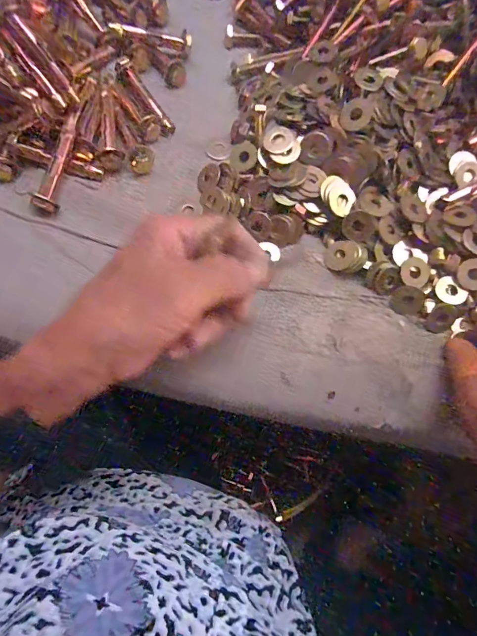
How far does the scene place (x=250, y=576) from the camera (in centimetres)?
27.4

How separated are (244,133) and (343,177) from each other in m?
0.079

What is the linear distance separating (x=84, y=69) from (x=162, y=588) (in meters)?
0.357

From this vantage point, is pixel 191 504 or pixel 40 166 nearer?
pixel 40 166

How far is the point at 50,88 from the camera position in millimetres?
269

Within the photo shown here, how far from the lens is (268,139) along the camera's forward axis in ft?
0.868

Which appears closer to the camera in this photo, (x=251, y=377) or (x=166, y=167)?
(x=251, y=377)

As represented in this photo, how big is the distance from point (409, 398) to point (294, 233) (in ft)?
0.448

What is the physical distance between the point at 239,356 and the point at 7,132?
21.8cm

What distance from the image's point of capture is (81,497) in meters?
0.253

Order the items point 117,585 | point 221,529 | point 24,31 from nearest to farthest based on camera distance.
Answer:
point 117,585 → point 24,31 → point 221,529

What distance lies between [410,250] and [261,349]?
0.407ft

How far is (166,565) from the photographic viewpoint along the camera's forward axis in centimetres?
22.8

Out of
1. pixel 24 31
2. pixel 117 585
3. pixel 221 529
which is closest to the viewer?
pixel 117 585

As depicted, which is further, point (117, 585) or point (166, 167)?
point (166, 167)

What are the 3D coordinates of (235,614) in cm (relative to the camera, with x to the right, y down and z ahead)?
(-0.2, 17.3, 22.6)

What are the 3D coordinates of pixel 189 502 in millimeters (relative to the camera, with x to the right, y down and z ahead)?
(-40, 149, 312)

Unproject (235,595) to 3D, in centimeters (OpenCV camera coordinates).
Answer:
(-0.2, 17.1, 24.0)

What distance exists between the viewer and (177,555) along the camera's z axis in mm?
242

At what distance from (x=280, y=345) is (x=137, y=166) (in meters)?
0.162

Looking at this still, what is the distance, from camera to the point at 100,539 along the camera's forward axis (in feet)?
0.740

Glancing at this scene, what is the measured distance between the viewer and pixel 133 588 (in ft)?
0.681

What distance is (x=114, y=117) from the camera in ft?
0.938
